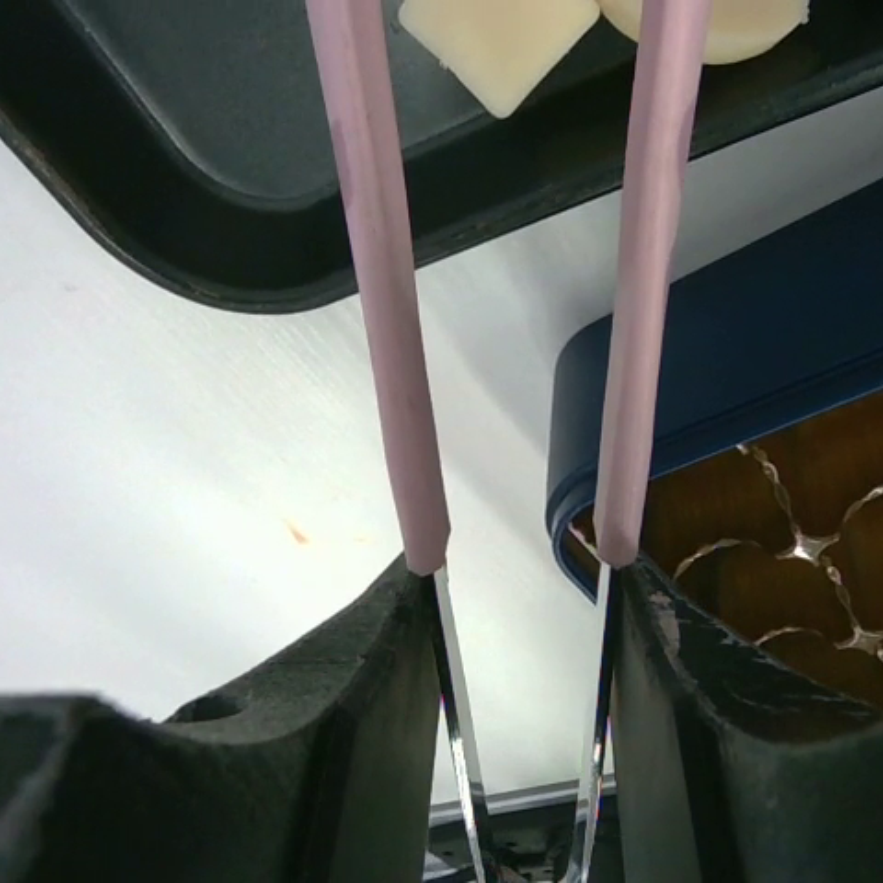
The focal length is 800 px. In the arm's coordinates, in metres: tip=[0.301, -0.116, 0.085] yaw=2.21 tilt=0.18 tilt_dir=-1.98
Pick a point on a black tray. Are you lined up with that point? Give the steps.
Black tray: pixel (151, 96)
Where the gripper would land: (552, 323)
Gap right in the image ≈ -0.088 m
Gap up in the image ≈ 0.056 m
Image right, in the arm's axes = (cos(yaw), sin(yaw)) = (cos(2.21), sin(2.21)) = (-0.597, 0.803)
Image up, in the arm's axes = (-sin(yaw), cos(yaw)) = (-0.803, -0.597)
Move = gap right · image right + gap up · image up = -0.088 · (-0.597, 0.803) + 0.056 · (-0.803, -0.597) = (0.008, -0.104) m
New position = tip + move = (0.301, -0.116) + (0.008, -0.104) = (0.309, -0.220) m
Length of the move = √(0.008² + (-0.104)²) = 0.104 m
Lined up (within 0.02 m)? 0.104 ≥ 0.02, so no
